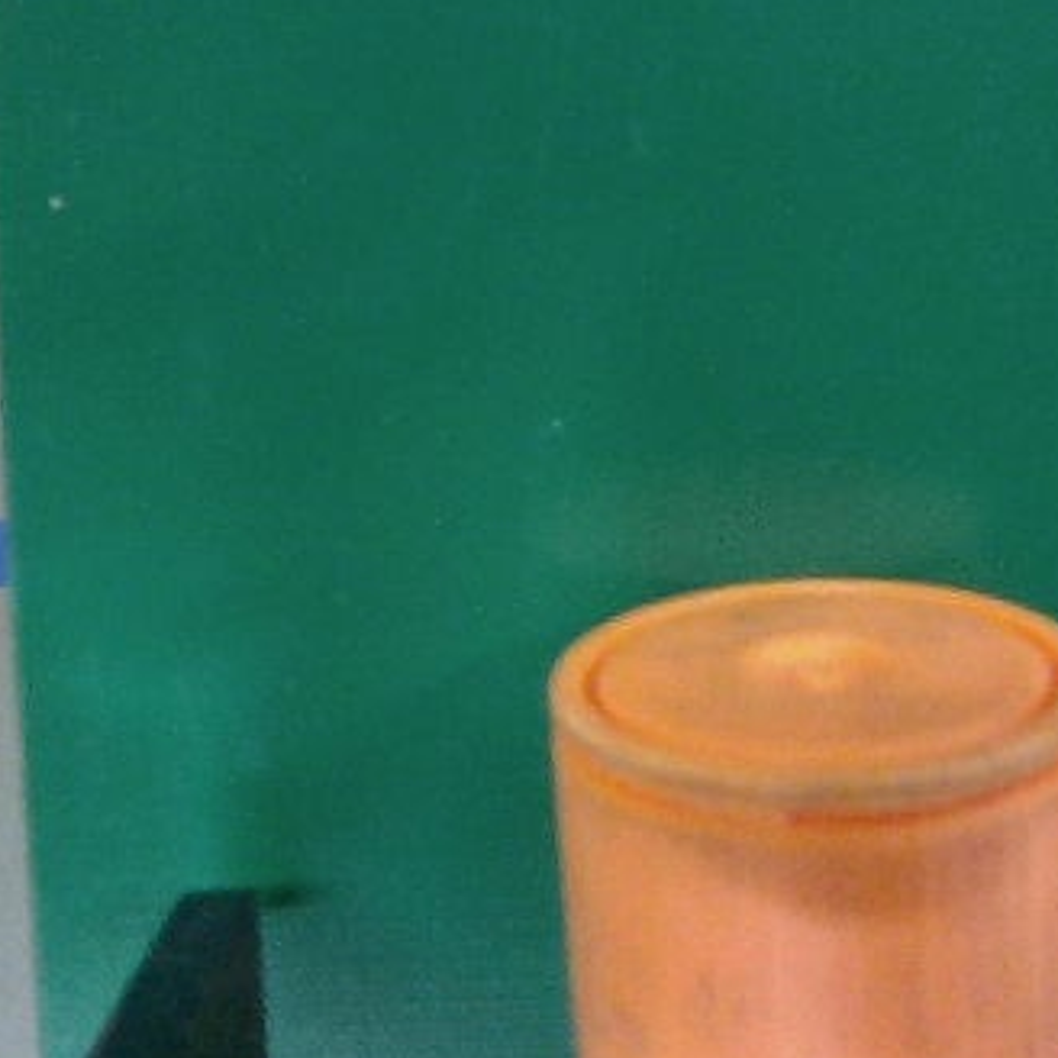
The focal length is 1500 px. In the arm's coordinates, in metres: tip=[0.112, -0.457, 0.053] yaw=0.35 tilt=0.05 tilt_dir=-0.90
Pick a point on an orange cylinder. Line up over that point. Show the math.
Orange cylinder: at (827, 862)
Spot straight below the gripper: (707, 914)
Offset right in the image ≈ 0.006 m
Offset up in the image ≈ 0.023 m
Image right, in the arm's axes = (cos(yaw), sin(yaw)) = (cos(0.35), sin(0.35)) = (0.939, 0.343)
Image up, in the arm's axes = (-sin(yaw), cos(yaw)) = (-0.343, 0.939)
Move = offset right × image right + offset up × image up = 0.006 × (0.939, 0.343) + 0.023 × (-0.343, 0.939) = (-0.002, 0.024) m
Target = tip + move = (0.112, -0.457) + (-0.002, 0.024) = (0.110, -0.433) m
Distance to move = √((-0.002)² + 0.024²) = 0.024 m
Already lined up (within 0.02 m)? 0.024 ≥ 0.02, so no
